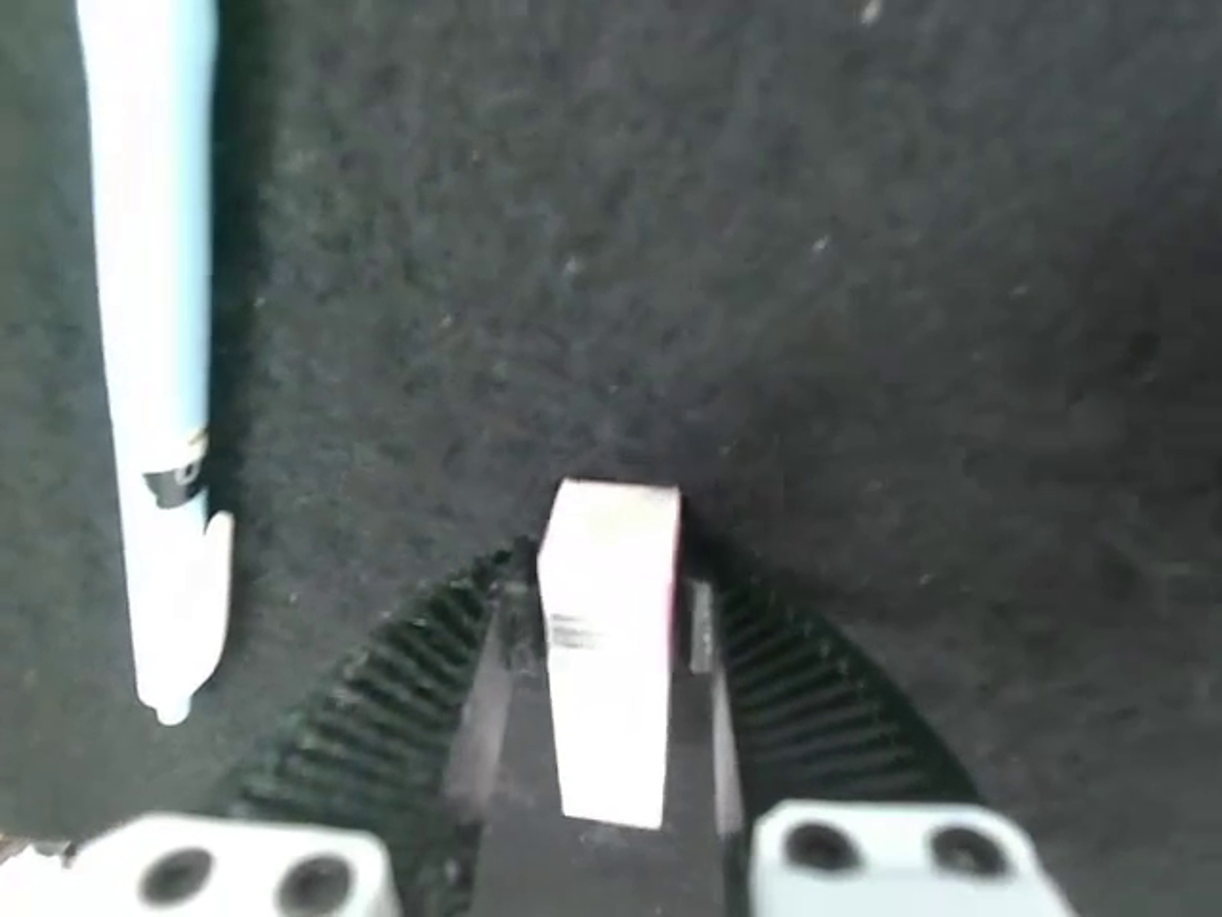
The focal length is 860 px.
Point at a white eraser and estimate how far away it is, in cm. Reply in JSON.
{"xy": [606, 640], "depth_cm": 12.1}
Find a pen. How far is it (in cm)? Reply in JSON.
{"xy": [157, 344], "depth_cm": 10.9}
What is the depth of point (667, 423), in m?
0.109
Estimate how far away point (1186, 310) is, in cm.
8.7
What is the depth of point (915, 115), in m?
0.081
